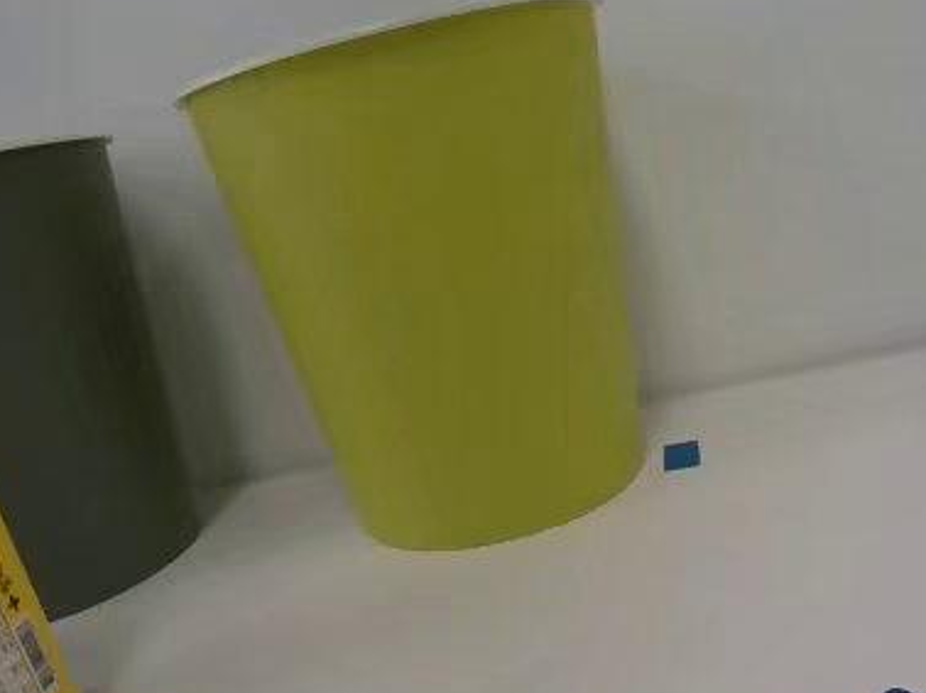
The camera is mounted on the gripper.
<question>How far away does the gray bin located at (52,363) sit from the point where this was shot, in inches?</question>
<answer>about 18.6 inches</answer>
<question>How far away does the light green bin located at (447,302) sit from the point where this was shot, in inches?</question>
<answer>about 16.4 inches</answer>
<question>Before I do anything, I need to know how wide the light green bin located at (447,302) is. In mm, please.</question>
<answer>about 173 millimetres</answer>
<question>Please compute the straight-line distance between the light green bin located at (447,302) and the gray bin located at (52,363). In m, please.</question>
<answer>about 0.208 metres</answer>
